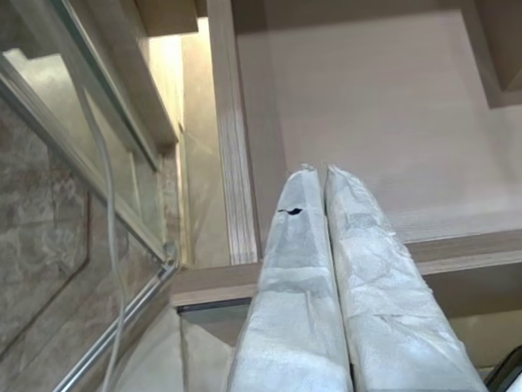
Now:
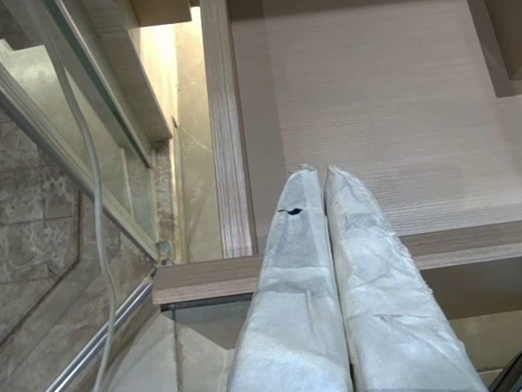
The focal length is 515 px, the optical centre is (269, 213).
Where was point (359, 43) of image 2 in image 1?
[358, 55]
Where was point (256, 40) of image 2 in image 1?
[260, 52]
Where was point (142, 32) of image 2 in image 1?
[150, 42]
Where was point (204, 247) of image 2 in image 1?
[208, 247]
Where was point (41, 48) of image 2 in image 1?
[57, 59]
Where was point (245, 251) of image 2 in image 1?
[251, 256]
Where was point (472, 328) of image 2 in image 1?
[467, 327]
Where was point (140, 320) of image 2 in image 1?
[148, 318]
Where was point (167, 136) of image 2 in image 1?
[174, 140]
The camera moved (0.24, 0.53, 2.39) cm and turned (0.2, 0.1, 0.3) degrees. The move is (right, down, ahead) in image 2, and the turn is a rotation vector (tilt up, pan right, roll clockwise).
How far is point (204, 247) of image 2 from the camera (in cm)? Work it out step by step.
In image 1: (208, 247)
Lens distortion: small
With the camera's turn undone = (208, 247) rotated by (-0.2, -0.1, -0.3) degrees = (207, 249)
Shift in x = 207 - 204 = 3 px, too small to triangulate
Estimated depth: about 67.6 cm
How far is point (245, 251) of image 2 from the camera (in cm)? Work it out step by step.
In image 1: (251, 256)
Lens distortion: small
With the camera's turn undone = (251, 256) rotated by (-0.2, -0.1, -0.3) degrees = (250, 258)
Shift in y = 258 - 251 = 7 px, too small to triangulate
Estimated depth: about 27.9 cm
